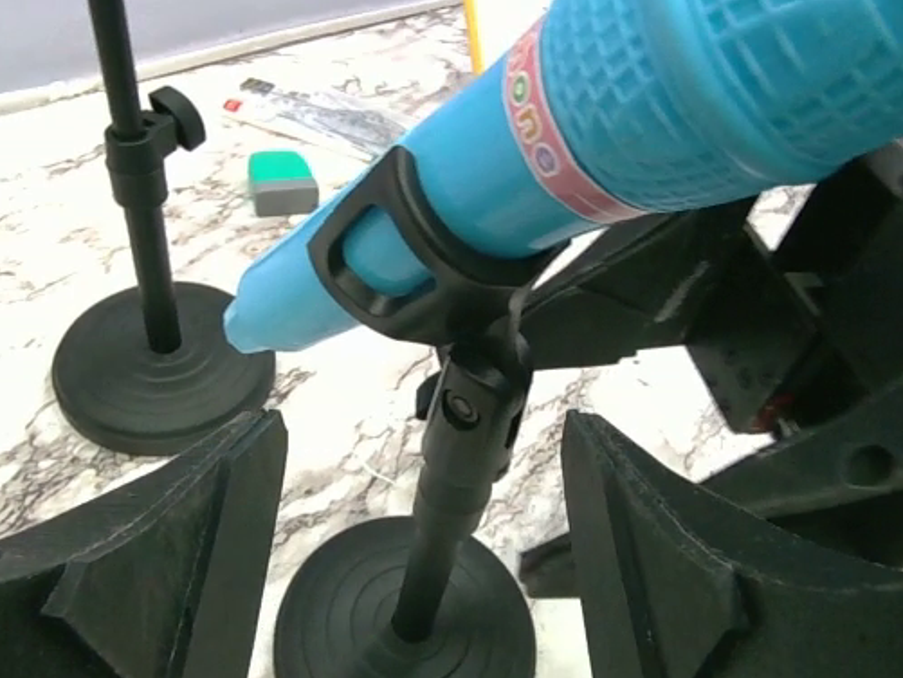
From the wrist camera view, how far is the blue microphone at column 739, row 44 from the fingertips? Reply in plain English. That's about 9.6 cm.
